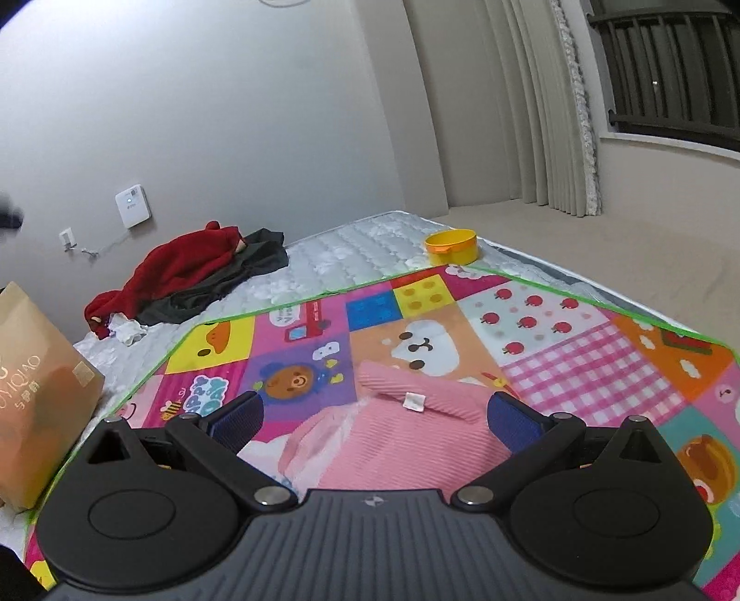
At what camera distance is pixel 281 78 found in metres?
1.133

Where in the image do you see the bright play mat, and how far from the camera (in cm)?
(532, 324), 48.8 cm

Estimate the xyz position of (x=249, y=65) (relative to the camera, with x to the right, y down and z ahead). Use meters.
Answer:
(-0.504, -1.005, 1.063)

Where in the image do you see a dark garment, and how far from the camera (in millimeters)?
(231, 278), 994 millimeters

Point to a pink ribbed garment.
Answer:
[407, 444]

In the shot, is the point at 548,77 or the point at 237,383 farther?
the point at 548,77

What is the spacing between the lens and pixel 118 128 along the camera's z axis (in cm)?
97.3

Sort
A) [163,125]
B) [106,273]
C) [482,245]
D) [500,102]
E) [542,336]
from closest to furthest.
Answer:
[542,336] → [482,245] → [163,125] → [106,273] → [500,102]

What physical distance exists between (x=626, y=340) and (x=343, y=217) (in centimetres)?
124.7

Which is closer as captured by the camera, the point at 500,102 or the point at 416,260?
the point at 416,260

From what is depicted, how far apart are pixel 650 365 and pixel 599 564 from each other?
0.448 meters

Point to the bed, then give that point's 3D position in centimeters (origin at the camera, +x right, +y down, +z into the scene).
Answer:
(352, 250), at (-6.5, -19.2, 102.8)

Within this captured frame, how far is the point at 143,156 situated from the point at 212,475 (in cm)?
150.8

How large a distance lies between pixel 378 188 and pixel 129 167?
1091 millimetres

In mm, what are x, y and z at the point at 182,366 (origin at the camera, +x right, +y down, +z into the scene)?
(-383, 105, 612)

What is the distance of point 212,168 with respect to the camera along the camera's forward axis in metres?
1.197

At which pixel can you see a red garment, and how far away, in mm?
(185, 264), 988 mm

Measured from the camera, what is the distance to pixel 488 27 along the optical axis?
3.792 ft

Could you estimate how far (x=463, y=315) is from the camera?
0.563 meters

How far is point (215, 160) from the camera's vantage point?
1.189 meters

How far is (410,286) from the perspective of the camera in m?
0.673

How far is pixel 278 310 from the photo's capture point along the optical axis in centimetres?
71.2
